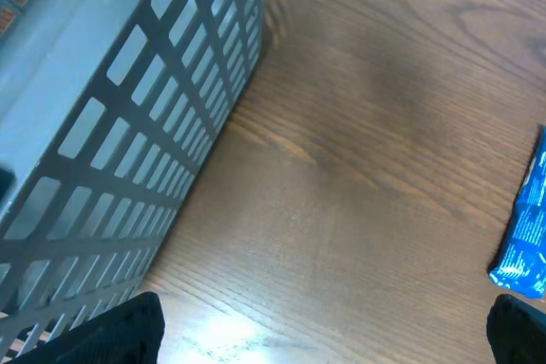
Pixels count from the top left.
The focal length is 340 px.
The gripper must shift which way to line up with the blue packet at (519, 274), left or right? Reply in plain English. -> For the blue packet, it's right.
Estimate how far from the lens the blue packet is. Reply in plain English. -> 14.3 in from the camera.
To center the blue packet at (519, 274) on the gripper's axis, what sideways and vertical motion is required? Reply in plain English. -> Move 8.2 in right and 6.6 in down.
